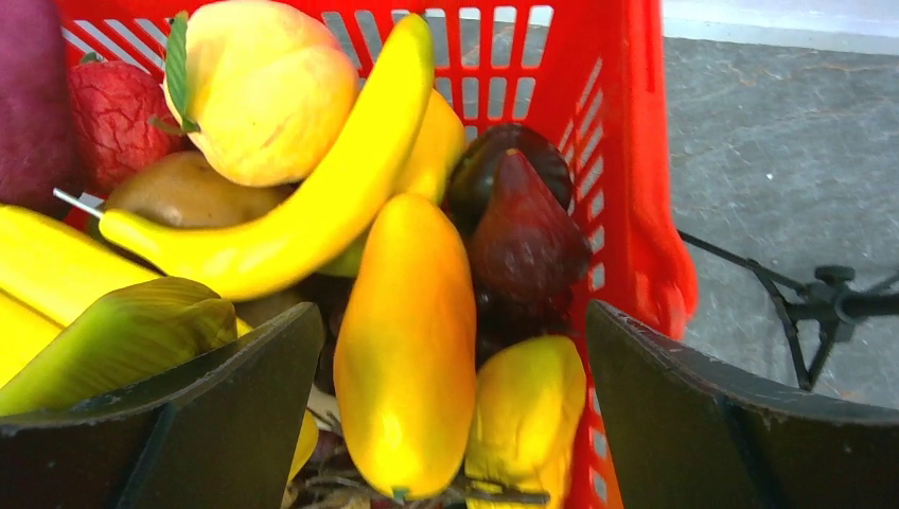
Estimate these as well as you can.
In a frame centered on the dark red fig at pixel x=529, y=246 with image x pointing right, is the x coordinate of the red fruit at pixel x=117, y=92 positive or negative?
negative
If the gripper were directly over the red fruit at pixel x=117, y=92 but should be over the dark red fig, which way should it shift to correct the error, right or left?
right
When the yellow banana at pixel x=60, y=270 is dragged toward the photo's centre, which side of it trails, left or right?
left
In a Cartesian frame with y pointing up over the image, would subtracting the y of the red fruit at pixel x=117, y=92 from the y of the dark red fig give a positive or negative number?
negative
